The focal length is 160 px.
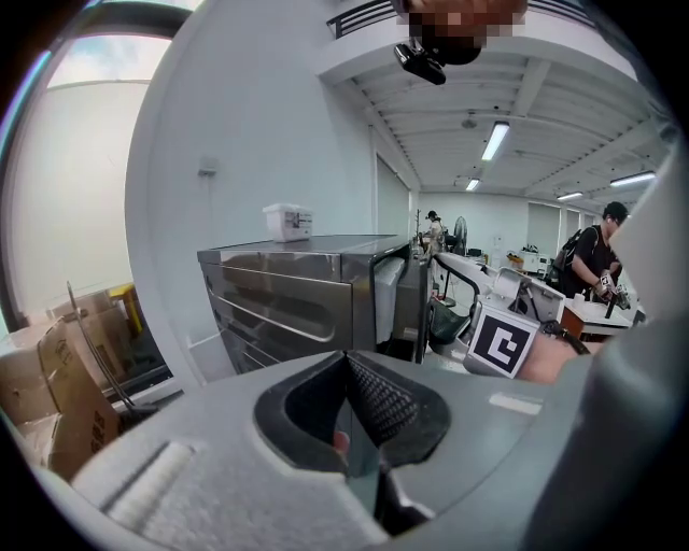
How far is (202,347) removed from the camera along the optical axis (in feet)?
1.57

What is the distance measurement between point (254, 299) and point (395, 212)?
399.2 centimetres

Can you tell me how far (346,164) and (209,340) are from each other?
69.60 inches

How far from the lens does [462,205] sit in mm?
4371

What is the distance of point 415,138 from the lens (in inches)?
89.83

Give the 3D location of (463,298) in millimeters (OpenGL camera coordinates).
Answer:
(2205, -452, -2539)

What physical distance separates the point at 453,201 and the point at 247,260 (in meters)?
6.19

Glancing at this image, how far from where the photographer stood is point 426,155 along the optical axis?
2.89 m

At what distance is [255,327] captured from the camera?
10.94 inches

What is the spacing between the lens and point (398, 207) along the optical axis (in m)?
3.89

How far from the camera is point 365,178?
1.85 m

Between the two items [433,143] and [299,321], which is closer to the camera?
[299,321]

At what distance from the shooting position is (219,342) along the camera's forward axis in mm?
524

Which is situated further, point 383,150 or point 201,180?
point 383,150

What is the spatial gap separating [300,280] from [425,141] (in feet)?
12.01

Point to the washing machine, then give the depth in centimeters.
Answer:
(312, 296), 18.9 centimeters

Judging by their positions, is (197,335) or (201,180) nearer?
(201,180)

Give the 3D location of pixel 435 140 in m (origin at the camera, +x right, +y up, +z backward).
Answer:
(1.707, 2.452, -2.229)
